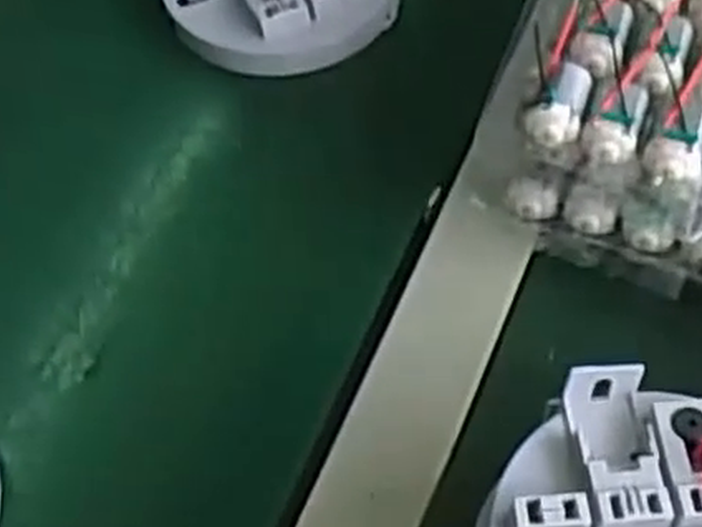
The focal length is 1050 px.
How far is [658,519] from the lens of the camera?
0.279 meters

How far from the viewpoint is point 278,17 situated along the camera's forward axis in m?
0.461

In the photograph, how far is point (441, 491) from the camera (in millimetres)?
354

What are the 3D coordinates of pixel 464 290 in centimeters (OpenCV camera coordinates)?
(4.3, 1.0, 38.9)

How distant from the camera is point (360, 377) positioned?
0.376 metres

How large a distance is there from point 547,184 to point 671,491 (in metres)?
0.140

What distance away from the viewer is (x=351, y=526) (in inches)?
13.61

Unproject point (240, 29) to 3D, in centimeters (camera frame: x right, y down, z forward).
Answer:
(-4.5, -9.9, 47.1)

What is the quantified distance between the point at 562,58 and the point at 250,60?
15.5 cm

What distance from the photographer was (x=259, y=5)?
46.6cm

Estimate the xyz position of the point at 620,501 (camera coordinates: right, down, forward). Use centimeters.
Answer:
(7.5, 6.6, 28.1)

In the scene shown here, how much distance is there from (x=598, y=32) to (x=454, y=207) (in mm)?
86

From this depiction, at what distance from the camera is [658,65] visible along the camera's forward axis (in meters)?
0.367

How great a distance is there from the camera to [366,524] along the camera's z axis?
34.5 centimetres

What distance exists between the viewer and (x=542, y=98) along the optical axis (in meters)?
0.358
